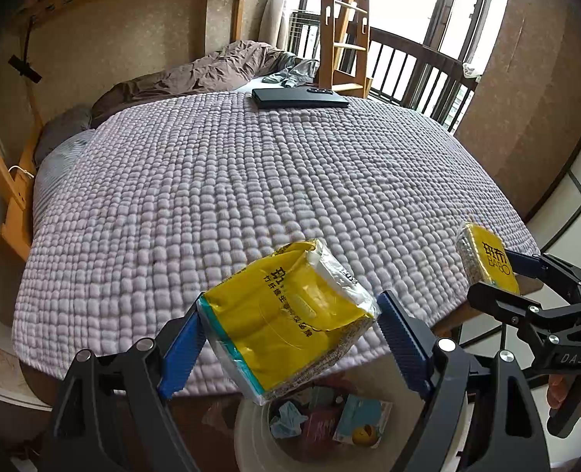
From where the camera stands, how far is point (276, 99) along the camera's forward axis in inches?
12.77

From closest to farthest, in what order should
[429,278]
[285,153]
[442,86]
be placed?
[429,278], [285,153], [442,86]

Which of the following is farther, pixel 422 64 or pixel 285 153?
pixel 422 64

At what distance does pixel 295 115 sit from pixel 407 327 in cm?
31.8

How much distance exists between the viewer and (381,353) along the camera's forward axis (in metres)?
0.143

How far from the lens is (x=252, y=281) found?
0.338 feet

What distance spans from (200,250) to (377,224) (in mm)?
157

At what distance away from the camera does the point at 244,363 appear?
0.269ft

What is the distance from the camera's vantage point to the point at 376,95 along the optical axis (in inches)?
73.42

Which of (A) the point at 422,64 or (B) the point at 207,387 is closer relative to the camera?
(B) the point at 207,387

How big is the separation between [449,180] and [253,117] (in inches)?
11.85

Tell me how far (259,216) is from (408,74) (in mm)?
2218

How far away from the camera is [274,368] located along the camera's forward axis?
82 millimetres

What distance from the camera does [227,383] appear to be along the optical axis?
121mm

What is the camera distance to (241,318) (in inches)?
3.65

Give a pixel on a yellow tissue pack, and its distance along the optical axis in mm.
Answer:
(281,317), 94 mm

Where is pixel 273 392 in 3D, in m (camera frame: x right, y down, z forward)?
(-0.007, 0.062, 0.080)

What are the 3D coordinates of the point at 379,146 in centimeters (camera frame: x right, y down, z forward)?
(12.6, -12.9, 30.6)
